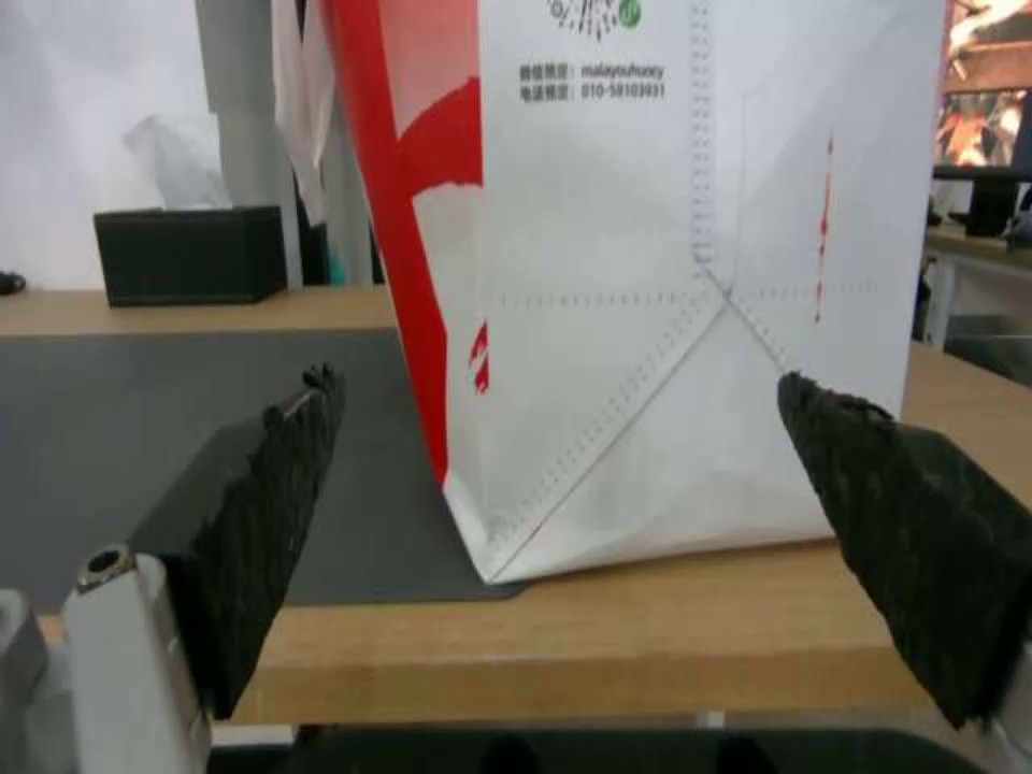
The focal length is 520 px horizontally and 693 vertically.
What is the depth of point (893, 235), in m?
0.212
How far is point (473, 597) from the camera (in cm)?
22.0
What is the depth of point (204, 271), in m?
0.707
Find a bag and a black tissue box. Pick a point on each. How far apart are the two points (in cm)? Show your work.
Bag: pixel (645, 270), depth ≈ 20.1 cm
Black tissue box: pixel (189, 253), depth ≈ 70.2 cm
Gap across the image ≈ 50.6 cm
Depth gap = 70.2 - 20.1 = 50.1 cm
Distance = sqrt(gap across the image^2 + depth gap^2) = sqrt(50.6^2 + 50.1^2) = 71.2 cm
